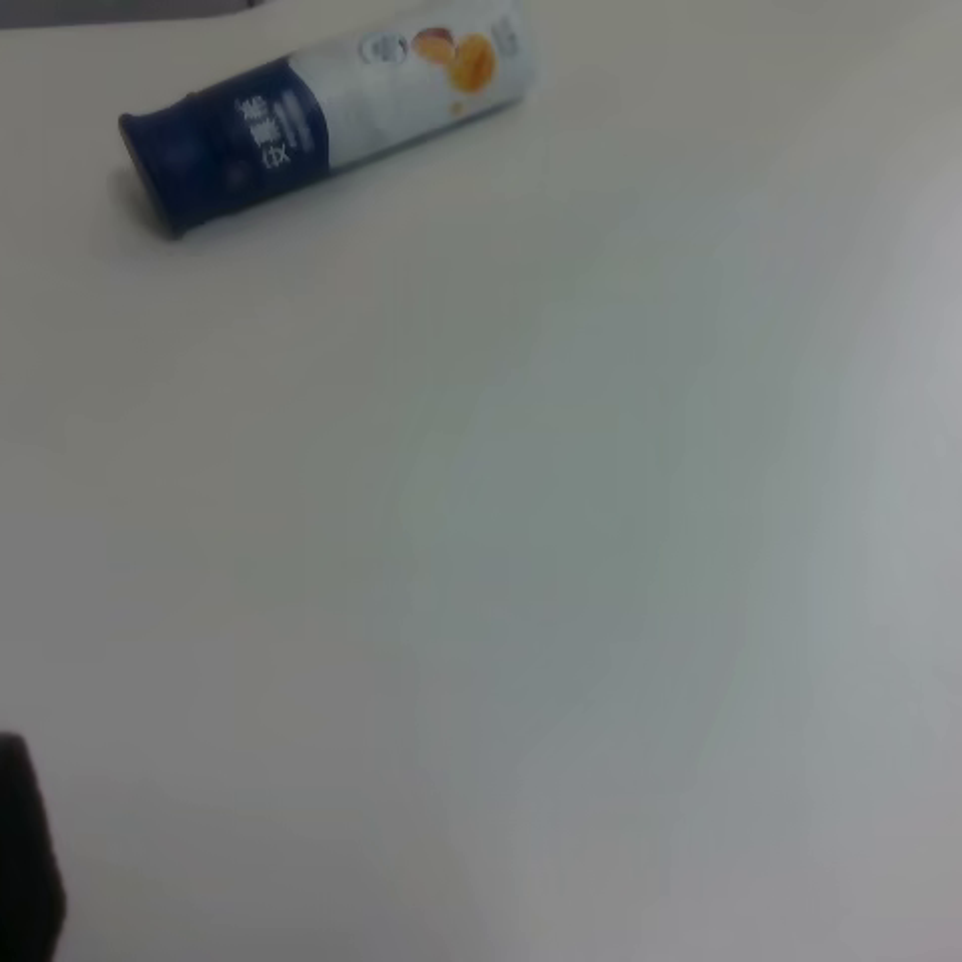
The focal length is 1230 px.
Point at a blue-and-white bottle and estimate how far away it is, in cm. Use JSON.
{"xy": [319, 109], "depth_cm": 50.1}
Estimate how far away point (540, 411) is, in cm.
46.8
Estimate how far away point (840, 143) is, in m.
0.554
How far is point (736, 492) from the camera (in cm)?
44.9
